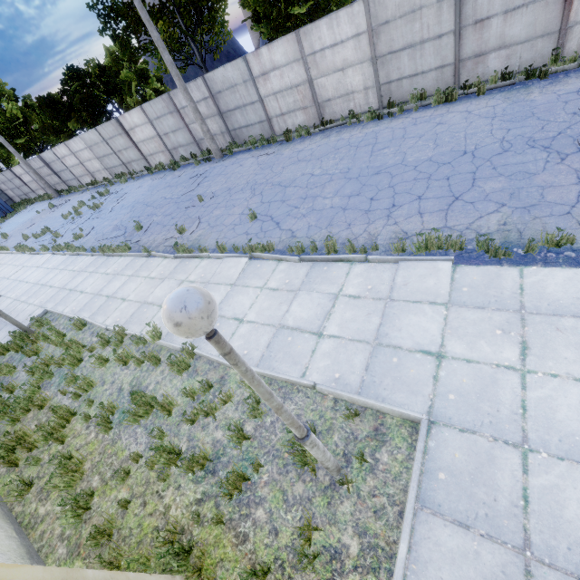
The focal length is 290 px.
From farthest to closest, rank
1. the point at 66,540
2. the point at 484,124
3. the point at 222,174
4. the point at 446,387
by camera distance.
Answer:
the point at 222,174 → the point at 484,124 → the point at 66,540 → the point at 446,387

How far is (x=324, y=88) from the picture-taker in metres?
13.2

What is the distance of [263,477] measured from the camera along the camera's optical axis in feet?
13.5

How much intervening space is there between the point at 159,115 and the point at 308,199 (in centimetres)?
1479

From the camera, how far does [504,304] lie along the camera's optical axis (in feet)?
15.0

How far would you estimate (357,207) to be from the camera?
8070mm

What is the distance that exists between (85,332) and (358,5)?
14.7m

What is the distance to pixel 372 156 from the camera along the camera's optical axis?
9.91 m

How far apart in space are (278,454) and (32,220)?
32.6 metres

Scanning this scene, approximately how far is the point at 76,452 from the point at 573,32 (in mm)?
17540

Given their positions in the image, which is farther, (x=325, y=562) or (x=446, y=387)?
(x=446, y=387)

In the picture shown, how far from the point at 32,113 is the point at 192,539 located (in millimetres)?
43366

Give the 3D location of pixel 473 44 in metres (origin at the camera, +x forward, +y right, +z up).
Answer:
(10.21, 6.46, 8.63)

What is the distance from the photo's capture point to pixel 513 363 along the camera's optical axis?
395 centimetres

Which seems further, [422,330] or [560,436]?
[422,330]

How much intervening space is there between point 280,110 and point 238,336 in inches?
522

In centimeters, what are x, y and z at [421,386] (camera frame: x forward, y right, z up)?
(418, 190, -139)

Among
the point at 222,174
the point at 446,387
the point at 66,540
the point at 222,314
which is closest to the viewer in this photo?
the point at 446,387

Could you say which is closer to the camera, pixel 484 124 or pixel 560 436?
pixel 560 436

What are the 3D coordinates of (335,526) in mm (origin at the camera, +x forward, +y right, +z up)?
(3443, 543, -2814)

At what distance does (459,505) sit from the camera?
318 centimetres

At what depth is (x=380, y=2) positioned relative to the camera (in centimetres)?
1036

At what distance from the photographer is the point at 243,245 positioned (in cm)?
894
